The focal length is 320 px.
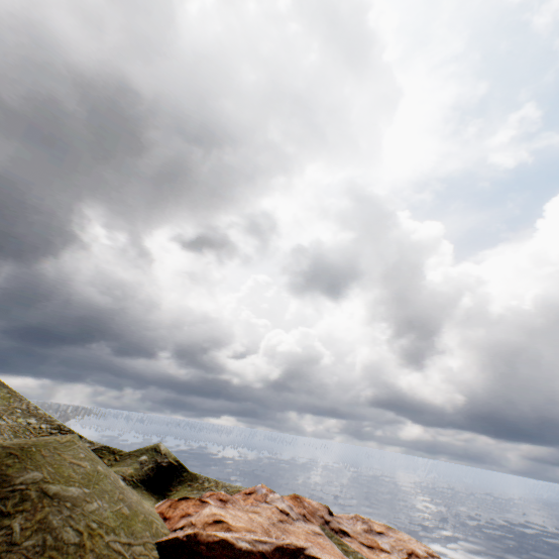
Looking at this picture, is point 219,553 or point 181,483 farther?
point 181,483

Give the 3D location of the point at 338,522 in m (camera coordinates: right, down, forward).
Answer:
(7.04, 28.80, 36.44)

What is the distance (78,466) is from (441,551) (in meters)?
88.8

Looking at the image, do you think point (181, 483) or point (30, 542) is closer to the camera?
point (30, 542)

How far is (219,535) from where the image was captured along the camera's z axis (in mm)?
20263

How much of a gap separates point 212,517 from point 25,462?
494 inches

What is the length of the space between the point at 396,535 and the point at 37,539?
42133 mm

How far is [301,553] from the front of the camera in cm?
1979

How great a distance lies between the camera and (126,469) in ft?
117

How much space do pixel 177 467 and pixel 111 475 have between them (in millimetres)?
18883

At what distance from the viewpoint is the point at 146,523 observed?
2072 centimetres

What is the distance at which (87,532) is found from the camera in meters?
16.8

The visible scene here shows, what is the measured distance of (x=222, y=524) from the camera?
22033mm

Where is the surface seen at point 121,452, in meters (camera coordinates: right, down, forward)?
(-20.57, 22.94, 41.76)

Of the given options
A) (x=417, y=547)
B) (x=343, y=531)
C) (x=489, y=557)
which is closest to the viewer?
(x=343, y=531)

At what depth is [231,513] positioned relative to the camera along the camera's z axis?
25.4 m

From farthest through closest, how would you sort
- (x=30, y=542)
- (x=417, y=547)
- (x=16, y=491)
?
(x=417, y=547)
(x=16, y=491)
(x=30, y=542)

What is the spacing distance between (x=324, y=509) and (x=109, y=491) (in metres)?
26.5

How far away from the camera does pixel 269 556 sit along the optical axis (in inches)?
778

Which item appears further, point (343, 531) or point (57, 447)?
point (343, 531)

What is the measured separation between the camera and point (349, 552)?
104ft

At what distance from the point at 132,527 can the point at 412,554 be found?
34.3 meters

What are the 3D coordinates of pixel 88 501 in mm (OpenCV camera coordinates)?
(-11111, 13106, 18520)
